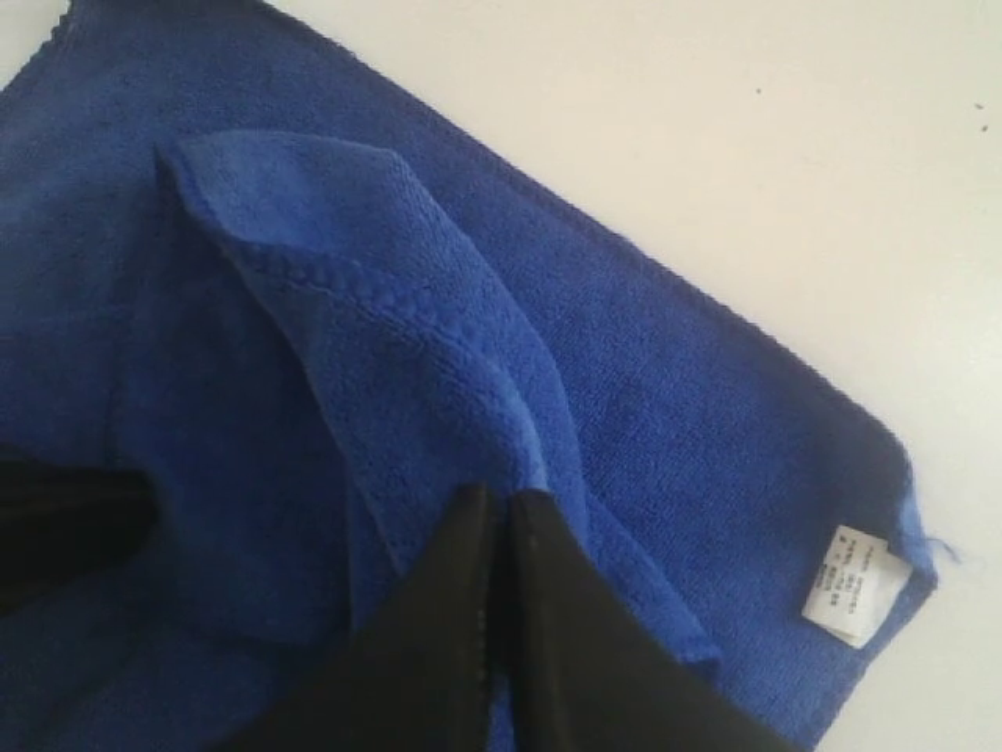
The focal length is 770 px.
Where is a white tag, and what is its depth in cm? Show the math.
Pixel: (861, 580)
Edges: (829, 631), (881, 540)
Apparent size = √((881 − 829)² + (631 − 540)²) = 105 px
Physical size ≈ 2.8 cm
Depth = focal length × physical size ÷ apparent size = 770 × 2.8 ÷ 105 = 20.5 cm
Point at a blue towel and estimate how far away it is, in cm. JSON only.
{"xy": [287, 298], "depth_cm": 15.4}
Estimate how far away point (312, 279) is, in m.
0.149
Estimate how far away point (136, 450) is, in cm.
18.9
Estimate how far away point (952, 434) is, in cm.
21.6
